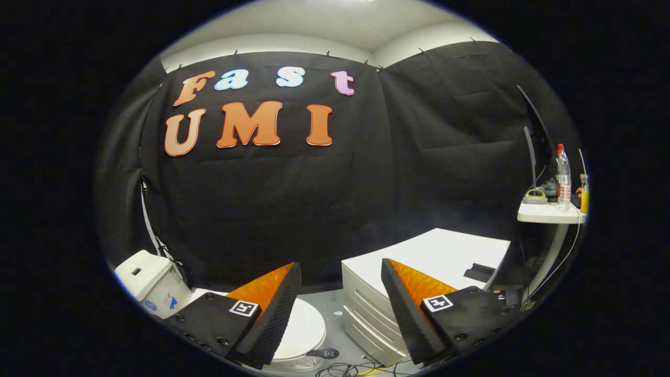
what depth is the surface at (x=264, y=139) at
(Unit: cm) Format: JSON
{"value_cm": 92.3}
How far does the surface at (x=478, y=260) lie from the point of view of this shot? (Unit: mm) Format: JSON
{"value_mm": 370}
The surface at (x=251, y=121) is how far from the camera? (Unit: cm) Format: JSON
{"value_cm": 87.0}
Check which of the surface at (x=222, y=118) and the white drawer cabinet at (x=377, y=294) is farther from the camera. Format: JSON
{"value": "surface at (x=222, y=118)"}
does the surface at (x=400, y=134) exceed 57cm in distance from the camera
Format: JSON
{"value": true}
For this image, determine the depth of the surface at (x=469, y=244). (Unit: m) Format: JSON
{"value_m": 0.491}
